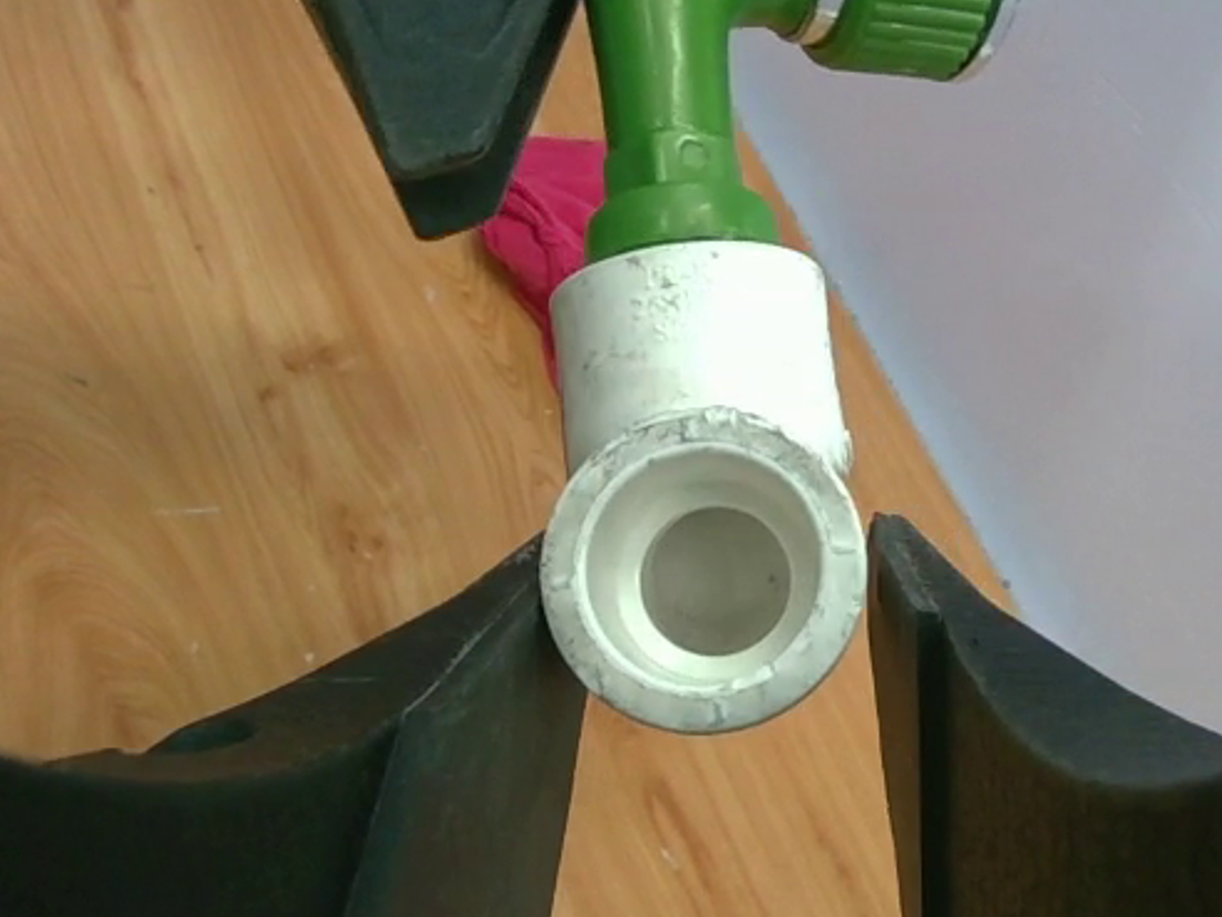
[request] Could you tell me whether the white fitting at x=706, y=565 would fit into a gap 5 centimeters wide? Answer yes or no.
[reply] yes
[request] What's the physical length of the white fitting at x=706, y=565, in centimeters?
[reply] approximately 5.8 centimeters
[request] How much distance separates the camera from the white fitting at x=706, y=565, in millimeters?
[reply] approximately 126 millimeters
